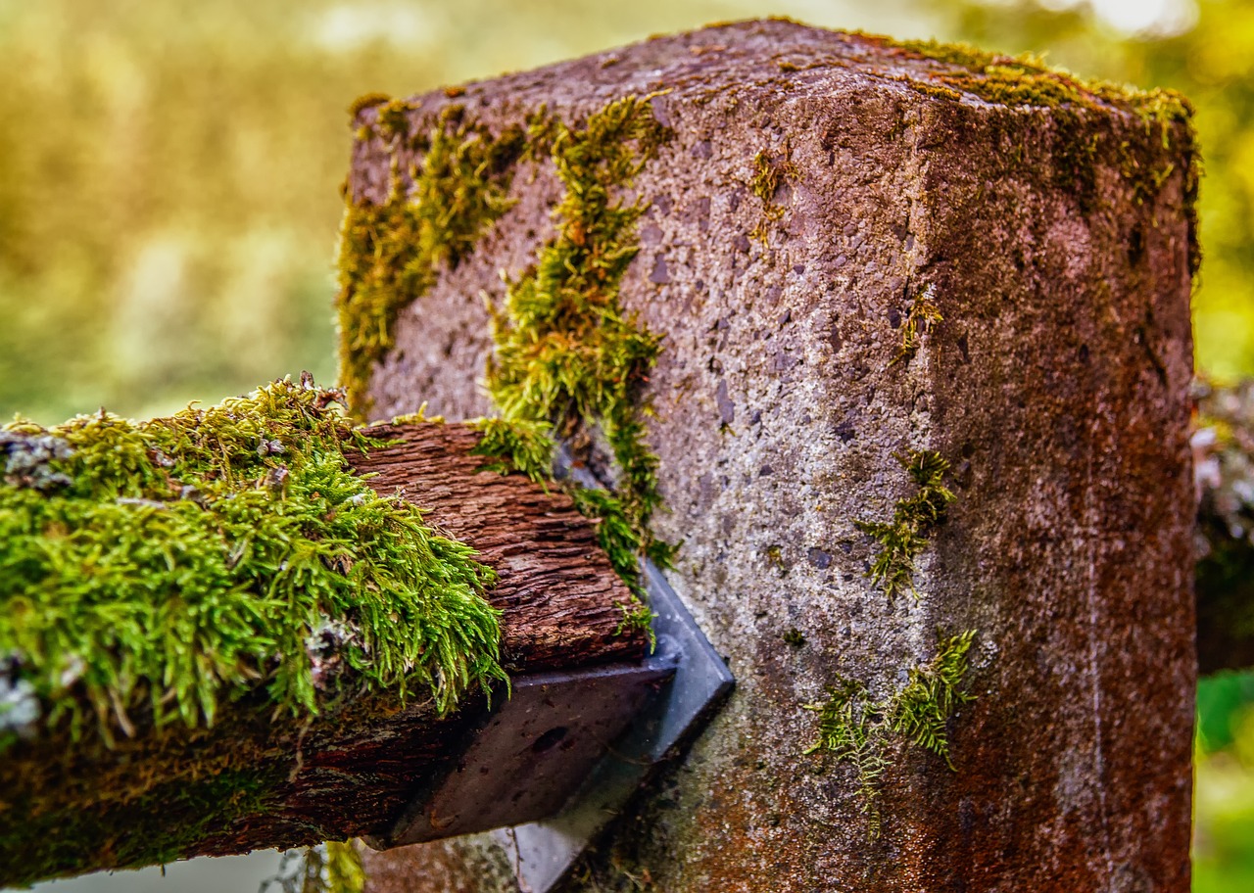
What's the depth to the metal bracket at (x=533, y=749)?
12.8 inches.
